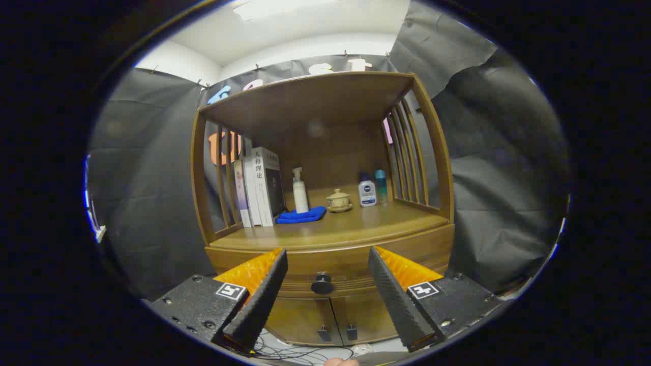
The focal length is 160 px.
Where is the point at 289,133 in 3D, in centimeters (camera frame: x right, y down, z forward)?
(-16.3, -24.3, 61.6)

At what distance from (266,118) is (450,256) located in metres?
0.659

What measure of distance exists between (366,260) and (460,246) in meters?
0.832

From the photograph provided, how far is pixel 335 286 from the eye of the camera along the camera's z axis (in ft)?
0.834

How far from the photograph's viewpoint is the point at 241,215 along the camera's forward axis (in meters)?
0.457

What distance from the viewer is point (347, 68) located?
3.737 feet

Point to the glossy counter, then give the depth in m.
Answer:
(356, 224), 0.381 m

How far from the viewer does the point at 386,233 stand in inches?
11.42

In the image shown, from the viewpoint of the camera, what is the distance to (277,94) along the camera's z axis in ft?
1.075

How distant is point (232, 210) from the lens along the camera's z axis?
0.428 meters

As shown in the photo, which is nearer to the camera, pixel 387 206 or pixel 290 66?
pixel 387 206

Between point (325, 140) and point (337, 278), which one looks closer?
point (337, 278)

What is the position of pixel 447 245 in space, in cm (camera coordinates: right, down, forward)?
(24.4, 14.3, 25.2)

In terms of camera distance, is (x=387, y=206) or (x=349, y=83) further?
(x=387, y=206)

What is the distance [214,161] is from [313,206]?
2.895ft

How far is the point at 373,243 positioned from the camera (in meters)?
0.262

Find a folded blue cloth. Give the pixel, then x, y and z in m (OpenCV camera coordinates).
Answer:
[301, 215], at (-0.085, 0.100, 0.475)

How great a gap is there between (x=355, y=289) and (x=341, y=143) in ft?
1.820

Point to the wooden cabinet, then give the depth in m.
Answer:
(325, 264), 0.256 m

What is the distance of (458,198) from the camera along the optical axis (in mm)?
726
